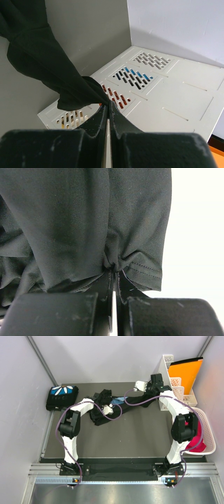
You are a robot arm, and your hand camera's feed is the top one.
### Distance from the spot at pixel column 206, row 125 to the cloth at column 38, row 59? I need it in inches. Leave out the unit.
10.3

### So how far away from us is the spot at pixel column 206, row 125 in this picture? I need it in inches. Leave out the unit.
8.1

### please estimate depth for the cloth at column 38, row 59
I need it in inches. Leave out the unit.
7.2

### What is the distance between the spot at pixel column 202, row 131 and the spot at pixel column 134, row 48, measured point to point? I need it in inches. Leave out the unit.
11.3

